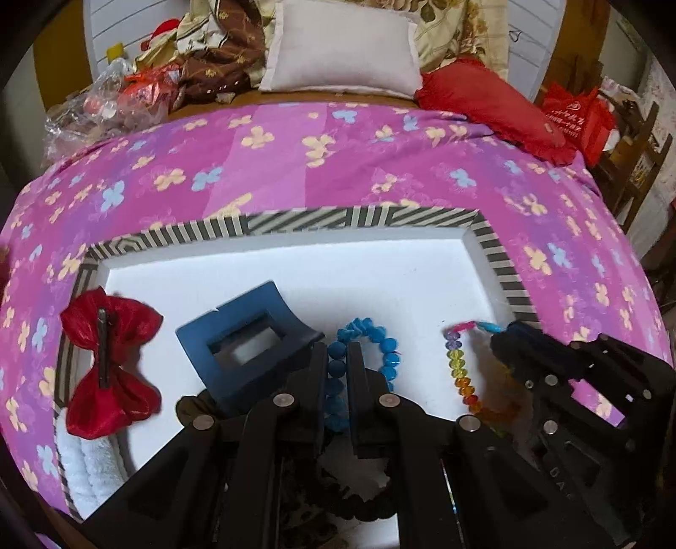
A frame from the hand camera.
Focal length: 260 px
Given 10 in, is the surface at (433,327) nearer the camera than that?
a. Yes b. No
a
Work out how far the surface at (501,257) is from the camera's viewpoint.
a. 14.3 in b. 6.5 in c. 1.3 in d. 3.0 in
b
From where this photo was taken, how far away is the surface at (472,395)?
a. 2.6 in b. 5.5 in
b
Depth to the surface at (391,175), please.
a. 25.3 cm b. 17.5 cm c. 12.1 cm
a
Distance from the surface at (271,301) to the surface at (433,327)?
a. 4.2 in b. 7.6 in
a
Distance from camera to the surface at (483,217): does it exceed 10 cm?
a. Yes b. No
a
